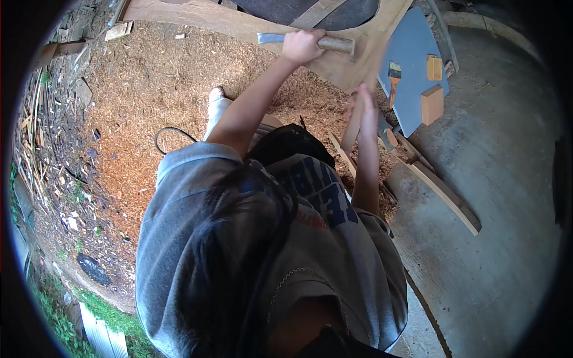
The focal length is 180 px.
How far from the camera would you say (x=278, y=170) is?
310mm

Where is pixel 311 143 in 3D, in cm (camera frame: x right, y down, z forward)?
(4.2, -7.2, 33.7)

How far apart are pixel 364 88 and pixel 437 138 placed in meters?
0.875

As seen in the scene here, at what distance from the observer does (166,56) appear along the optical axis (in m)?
0.751

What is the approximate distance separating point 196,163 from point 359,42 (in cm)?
48.3

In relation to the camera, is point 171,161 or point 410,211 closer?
point 171,161

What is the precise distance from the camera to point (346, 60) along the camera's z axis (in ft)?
1.260

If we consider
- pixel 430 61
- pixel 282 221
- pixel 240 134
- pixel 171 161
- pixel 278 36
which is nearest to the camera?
pixel 282 221

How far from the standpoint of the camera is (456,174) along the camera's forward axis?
638 millimetres

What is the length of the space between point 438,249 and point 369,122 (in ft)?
2.437

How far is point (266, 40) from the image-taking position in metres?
0.319

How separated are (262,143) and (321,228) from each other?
0.195 metres

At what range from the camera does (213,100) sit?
0.986 metres

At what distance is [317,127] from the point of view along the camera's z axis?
3.447 ft

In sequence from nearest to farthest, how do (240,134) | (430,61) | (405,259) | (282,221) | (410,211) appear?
(282,221) < (240,134) < (430,61) < (405,259) < (410,211)

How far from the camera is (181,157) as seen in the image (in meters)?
0.197

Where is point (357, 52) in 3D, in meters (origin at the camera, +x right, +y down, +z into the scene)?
(0.182, -0.347, 0.373)

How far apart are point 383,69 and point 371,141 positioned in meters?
0.359

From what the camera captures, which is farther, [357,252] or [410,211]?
[410,211]

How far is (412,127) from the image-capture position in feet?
2.121

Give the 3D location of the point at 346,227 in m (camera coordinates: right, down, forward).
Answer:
(0.074, 0.058, 0.222)

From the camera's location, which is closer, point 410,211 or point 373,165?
point 373,165

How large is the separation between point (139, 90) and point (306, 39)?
45.27 inches
